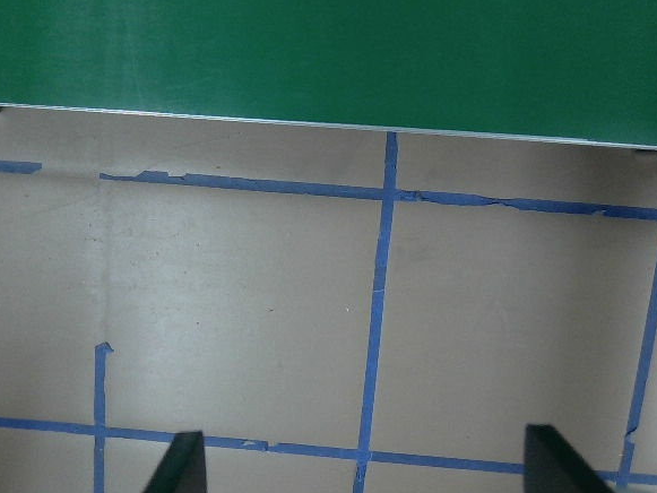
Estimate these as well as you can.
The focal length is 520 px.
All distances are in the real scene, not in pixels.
pixel <520, 282> to pixel <114, 388> straight line: 38 centimetres.
Euclidean distance pixel <476, 325> to pixel <440, 83>: 22 centimetres.
pixel <114, 388> camera range: 49 centimetres.
pixel <601, 486> observed depth: 11 centimetres.
pixel <440, 83> z-depth: 37 centimetres.
foreground pick, pixel <327, 31> vs pixel <520, 282>: Pixel <327, 31>.
